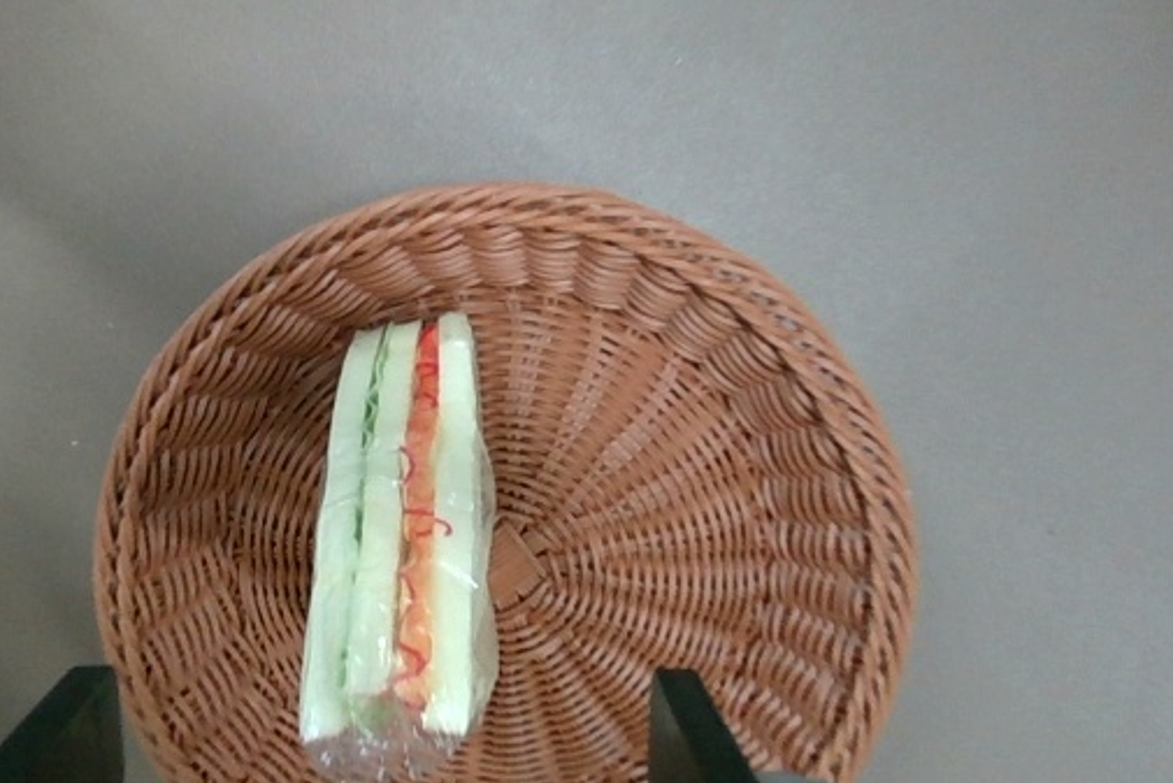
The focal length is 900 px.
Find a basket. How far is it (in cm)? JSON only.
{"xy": [709, 519], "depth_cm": 35.3}
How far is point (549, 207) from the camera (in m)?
0.295
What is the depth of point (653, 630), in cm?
36.3
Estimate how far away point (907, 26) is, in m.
0.333
